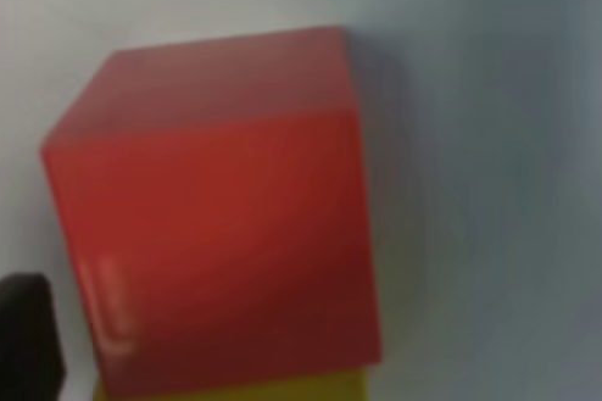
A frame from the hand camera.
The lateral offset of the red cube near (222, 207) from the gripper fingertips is 0.02 meters to the left.
